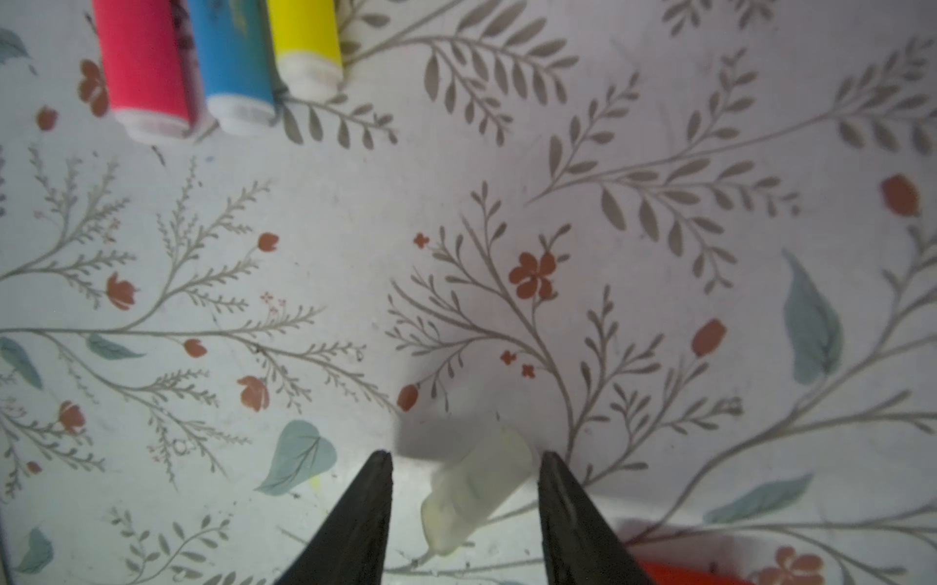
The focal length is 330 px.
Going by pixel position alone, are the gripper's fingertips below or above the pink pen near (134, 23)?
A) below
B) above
A
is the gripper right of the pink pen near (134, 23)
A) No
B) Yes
B
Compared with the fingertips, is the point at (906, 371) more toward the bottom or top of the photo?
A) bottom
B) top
B
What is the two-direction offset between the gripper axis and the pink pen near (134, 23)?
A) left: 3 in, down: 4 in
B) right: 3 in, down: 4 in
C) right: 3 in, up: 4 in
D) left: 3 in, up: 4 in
D
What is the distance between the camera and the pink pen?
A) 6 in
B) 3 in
B
